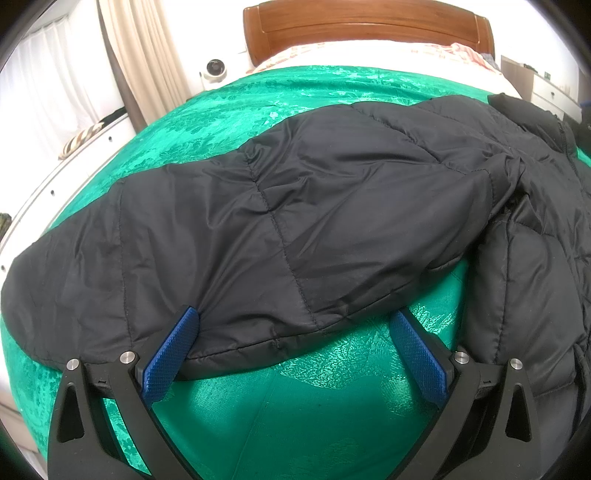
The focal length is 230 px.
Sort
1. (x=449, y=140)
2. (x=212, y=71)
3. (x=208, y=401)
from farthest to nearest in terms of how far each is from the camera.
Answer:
(x=212, y=71) > (x=449, y=140) > (x=208, y=401)

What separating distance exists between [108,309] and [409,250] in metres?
0.152

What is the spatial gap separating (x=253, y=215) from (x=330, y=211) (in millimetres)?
38

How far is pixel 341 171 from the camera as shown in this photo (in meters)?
0.112

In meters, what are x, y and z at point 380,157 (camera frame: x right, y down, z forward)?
(0.047, -0.047, 0.110)

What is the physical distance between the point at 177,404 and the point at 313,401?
65mm

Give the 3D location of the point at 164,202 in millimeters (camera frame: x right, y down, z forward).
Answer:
(-77, -25, 119)

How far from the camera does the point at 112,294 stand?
9.6cm

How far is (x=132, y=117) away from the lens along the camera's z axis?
1289 millimetres

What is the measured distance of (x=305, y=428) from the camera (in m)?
0.068

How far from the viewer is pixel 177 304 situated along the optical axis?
0.095 metres

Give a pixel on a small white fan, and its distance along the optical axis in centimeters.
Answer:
(214, 70), 146.8 centimeters

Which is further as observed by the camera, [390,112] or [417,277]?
[390,112]

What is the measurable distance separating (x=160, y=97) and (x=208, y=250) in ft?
7.025

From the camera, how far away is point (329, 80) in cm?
40.5

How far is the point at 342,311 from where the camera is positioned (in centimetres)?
8.3

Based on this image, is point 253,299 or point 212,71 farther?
point 212,71

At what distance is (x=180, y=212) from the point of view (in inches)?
4.52
